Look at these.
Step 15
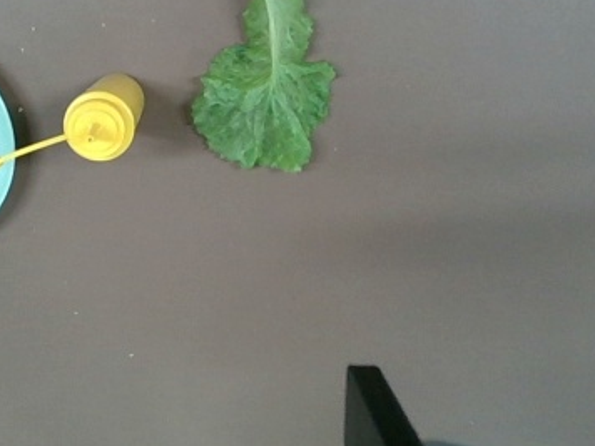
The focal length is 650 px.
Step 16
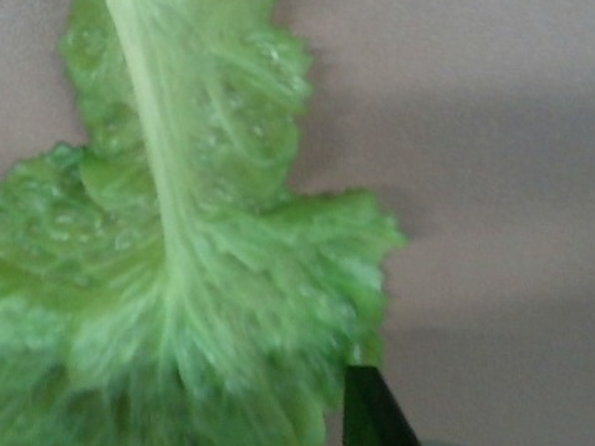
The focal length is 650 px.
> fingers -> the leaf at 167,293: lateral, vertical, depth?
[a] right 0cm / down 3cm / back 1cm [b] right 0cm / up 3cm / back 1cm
b
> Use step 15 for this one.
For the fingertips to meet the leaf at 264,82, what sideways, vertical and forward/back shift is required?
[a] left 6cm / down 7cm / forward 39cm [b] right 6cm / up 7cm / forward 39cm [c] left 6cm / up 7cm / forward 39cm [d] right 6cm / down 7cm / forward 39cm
b
